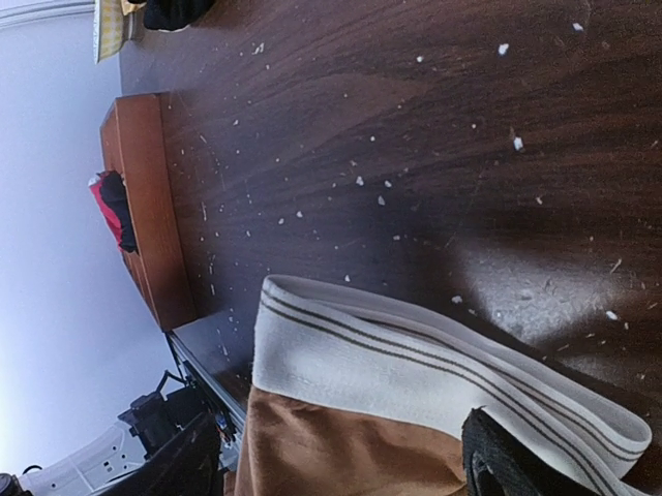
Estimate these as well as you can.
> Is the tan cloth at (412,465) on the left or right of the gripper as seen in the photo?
Pretty sure it's right.
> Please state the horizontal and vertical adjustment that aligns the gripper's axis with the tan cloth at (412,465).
It's 30 millimetres right and 46 millimetres down in the gripper's frame.
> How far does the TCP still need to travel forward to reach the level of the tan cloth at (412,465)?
I'd say 14 millimetres.
